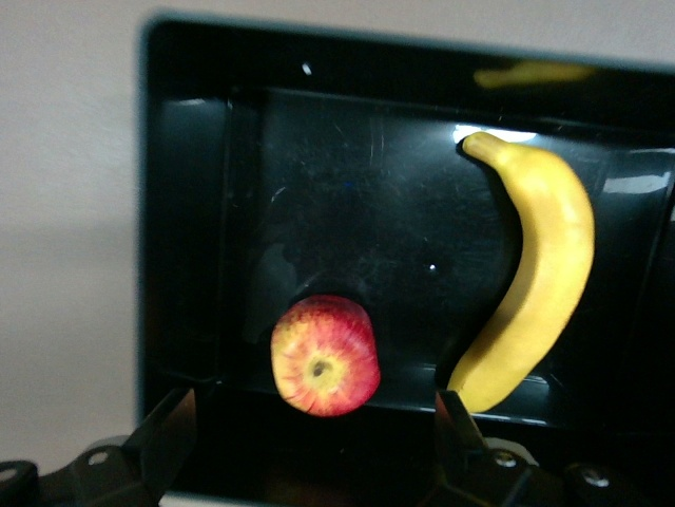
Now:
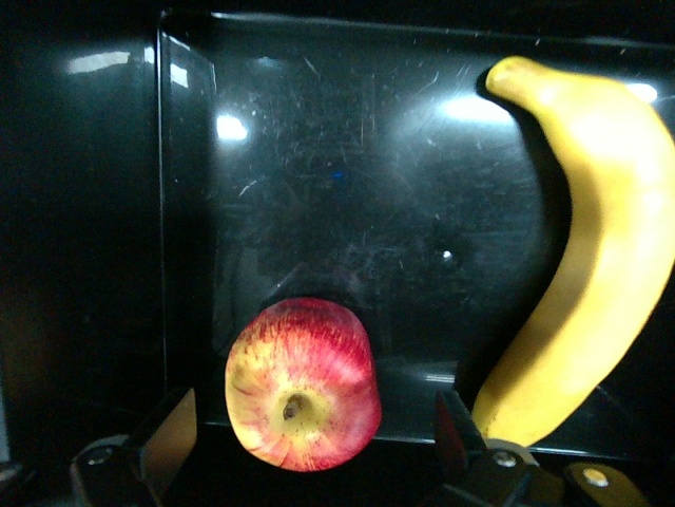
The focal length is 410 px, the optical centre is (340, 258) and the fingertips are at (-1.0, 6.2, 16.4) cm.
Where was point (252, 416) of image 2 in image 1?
[291, 373]
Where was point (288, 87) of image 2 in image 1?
[321, 142]
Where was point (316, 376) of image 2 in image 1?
[336, 347]
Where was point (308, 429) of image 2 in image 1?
[329, 384]
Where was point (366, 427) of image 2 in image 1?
[369, 384]
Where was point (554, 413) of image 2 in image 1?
[505, 384]
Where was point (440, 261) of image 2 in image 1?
[427, 272]
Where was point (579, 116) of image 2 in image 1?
[525, 174]
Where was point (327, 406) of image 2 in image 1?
[343, 368]
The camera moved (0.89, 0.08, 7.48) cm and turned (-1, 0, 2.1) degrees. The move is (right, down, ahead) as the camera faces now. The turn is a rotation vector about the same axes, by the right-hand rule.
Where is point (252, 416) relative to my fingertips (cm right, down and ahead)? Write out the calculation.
In image 1: (291, 373)
Lens distortion: small
Corrected for the turn = (291, 373) rotated by (1, 0, -2.1) degrees = (295, 367)
Parallax in y = 367 − 416 = -49 px
Pixels from centre = 367 − 258 = 109 px
Depth = (focal length × move down − pixels from centre × move ahead) ÷ parallax = (410 × 0.08 − 109 × 7.48) ÷ (-49) = (32.8 − 815.32) ÷ (-49) = -782.52 ÷ (-49) = 16.0 cm
Right of the camera = (x − centre x) × depth ÷ focal length = (252 − 340) × 16.0 ÷ 410 = -3.4 cm
Down from the camera = (y − centre y) × depth ÷ focal length = (416 − 258) × 16.0 ÷ 410 = 6.2 cm
Offset = (right, down, depth) − fingertips = (-3.4, 6.2, 16.0) − (-1.0, 6.2, 16.4) = (-2.4, 0.0, -0.4) cm
If I closed now, would that point be between the fingertips? maybe
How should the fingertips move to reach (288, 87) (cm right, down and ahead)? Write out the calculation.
In image 1: (321, 142)
Lens distortion: small
Corrected for the turn = (321, 142) rotated by (1, 0, -2.1) degrees = (317, 135)
Parallax in y = 135 − 87 = 48 px
Pixels from centre = 135 − 258 = -123 px
Depth = (focal length × move down − pixels from centre × move ahead) ÷ parallax = (410 × 0.08 − (-123) × 7.48) ÷ 48 = (32.8 − (-920.04)) ÷ 48 = 952.84 ÷ 48 = 19.9 cm
Right of the camera = (x − centre x) × depth ÷ focal length = (288 − 340) × 19.9 ÷ 410 = -2.5 cm
Down from the camera = (y − centre y) × depth ÷ focal length = (87 − 258) × 19.9 ÷ 410 = -8.3 cm
Offset = (right, down, depth) − fingertips = (-2.5, -8.3, 19.9) − (-1.0, 6.2, 16.4) = (-1.5, -14.5, 3.5) cm
If I closed now, would that point be between the fingertips? no
